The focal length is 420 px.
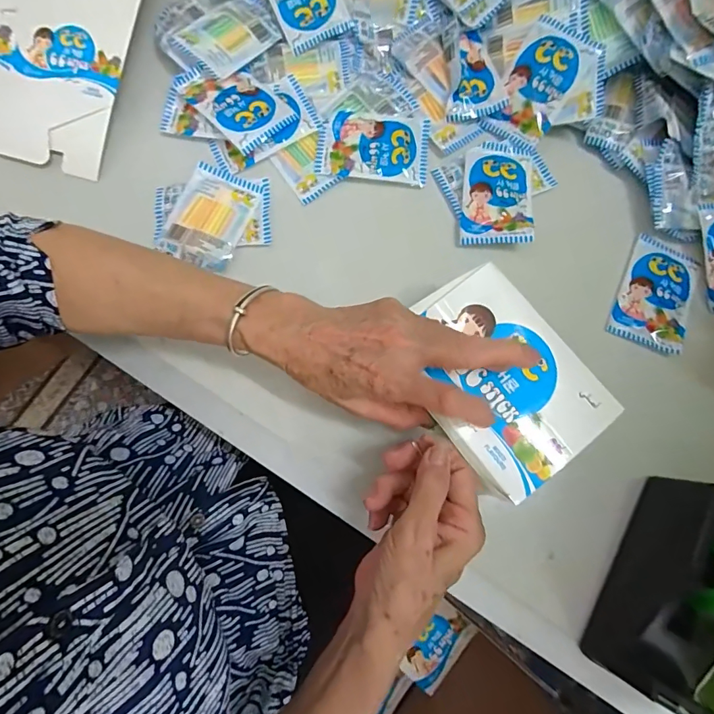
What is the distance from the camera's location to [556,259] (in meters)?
0.39

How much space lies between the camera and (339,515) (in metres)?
0.34

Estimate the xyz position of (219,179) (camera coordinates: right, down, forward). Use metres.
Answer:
(-0.125, -0.163, 0.392)

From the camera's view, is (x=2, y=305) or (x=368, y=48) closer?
(x=2, y=305)

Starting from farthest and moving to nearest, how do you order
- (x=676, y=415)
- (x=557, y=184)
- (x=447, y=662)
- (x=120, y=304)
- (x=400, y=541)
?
(x=447, y=662) > (x=557, y=184) > (x=676, y=415) > (x=120, y=304) > (x=400, y=541)

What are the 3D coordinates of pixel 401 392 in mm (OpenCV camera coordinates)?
(27, 21, 251)

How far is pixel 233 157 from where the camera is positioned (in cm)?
40.7

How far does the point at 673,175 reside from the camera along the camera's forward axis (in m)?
0.38

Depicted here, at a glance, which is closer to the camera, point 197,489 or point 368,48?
point 197,489

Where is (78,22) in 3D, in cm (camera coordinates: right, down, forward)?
(-25.1, -30.2, 39.1)

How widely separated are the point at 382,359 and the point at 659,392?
0.28 metres

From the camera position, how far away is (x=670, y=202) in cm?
37.6

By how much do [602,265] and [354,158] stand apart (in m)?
0.25

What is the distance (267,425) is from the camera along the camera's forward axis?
14.22 inches

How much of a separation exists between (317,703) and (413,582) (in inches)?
4.39

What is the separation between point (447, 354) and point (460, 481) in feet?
0.28

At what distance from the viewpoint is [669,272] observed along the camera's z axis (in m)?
0.38

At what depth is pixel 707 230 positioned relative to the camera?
0.38 m

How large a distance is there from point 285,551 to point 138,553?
0.591ft

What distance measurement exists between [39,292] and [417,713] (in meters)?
0.79

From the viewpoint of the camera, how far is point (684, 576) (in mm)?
279

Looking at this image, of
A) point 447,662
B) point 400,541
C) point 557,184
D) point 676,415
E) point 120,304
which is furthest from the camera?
point 447,662

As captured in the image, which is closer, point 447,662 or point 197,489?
point 197,489
